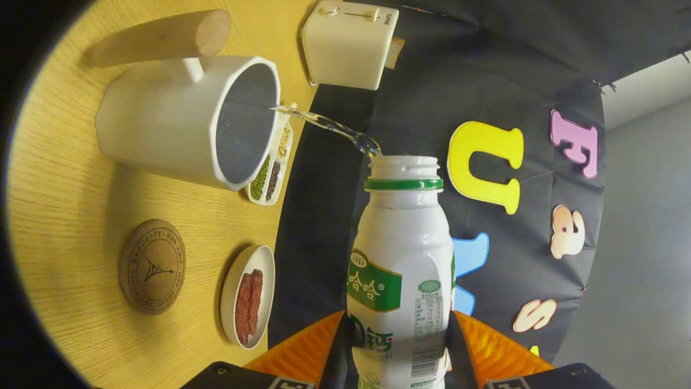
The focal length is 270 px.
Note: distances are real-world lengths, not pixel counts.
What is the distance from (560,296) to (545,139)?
2.766 ft

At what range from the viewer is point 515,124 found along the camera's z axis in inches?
34.91

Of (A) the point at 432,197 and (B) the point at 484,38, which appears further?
(B) the point at 484,38

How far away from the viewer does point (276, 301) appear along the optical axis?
778 mm

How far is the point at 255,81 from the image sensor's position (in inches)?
5.85

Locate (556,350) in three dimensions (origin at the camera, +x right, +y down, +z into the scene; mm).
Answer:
(1039, 945, 846)

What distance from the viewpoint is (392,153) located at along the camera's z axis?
0.839 m

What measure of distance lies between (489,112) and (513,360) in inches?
40.67

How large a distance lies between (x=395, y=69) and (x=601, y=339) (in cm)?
207.7

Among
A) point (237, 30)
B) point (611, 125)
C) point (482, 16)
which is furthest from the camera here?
point (611, 125)

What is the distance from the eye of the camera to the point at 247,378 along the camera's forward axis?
0.067 m

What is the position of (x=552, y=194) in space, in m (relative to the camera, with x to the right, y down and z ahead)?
(0.844, -0.012, 0.882)

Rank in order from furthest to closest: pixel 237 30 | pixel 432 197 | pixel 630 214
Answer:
pixel 630 214
pixel 237 30
pixel 432 197

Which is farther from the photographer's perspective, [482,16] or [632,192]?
[632,192]

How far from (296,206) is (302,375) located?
736 millimetres

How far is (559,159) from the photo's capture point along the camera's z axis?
897 millimetres

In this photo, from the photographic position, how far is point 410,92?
2.820ft

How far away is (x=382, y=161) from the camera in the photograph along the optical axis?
116 mm

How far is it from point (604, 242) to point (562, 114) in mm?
969

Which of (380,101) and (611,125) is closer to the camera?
(380,101)

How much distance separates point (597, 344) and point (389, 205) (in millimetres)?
1949

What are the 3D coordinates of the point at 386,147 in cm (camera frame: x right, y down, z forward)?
(12.5, -17.2, 83.9)

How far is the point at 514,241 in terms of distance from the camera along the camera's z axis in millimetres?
852
